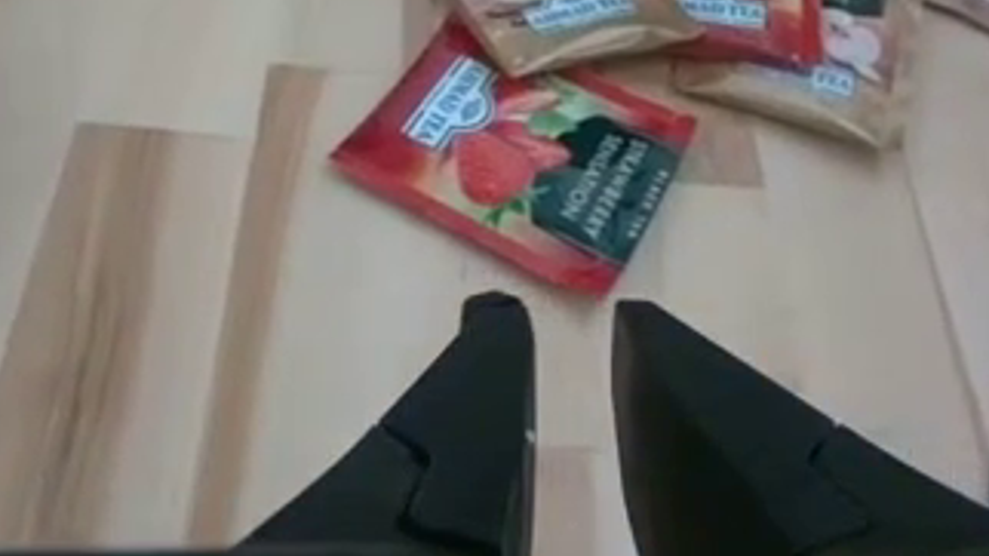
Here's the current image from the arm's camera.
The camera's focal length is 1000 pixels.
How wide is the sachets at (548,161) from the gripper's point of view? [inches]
I'd say 2.9 inches.
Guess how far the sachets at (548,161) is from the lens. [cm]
About 25.3 centimetres from the camera.
